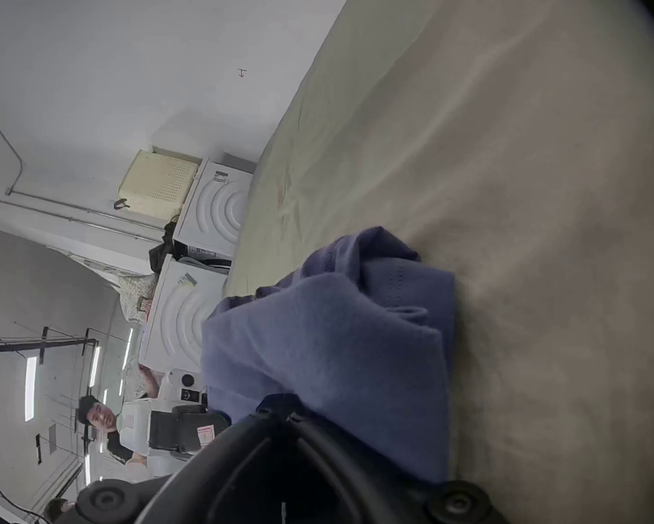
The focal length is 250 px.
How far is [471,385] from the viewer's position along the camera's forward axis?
6.3cm

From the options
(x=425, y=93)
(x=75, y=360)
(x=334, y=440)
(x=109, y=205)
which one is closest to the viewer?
(x=334, y=440)

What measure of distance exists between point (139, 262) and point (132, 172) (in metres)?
0.932

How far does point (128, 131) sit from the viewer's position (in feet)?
3.948

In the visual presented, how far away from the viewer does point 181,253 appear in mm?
1186

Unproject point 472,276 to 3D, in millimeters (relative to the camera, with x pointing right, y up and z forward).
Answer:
(46, -3, 72)

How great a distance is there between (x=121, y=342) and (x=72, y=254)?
3.970 metres

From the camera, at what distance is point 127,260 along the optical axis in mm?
1815

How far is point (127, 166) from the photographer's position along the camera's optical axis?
1.572m

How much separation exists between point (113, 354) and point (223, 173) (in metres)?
6.243

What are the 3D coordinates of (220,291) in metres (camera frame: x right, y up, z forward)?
(-0.531, -0.141, 1.189)

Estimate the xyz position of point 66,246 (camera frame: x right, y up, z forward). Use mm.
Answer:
(-2759, 257, 1731)

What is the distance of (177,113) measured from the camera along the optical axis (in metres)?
1.129

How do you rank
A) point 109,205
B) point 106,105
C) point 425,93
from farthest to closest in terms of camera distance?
point 109,205
point 106,105
point 425,93

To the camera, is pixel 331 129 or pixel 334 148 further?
pixel 331 129

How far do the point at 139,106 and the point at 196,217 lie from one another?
2.657 feet

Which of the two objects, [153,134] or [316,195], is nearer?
[316,195]

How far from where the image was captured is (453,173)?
0.085m

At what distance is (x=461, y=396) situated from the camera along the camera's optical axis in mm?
65

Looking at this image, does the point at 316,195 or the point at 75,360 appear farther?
the point at 75,360

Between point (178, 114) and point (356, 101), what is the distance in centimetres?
146.7

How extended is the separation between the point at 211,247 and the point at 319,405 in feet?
4.258

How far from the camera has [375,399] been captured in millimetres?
71
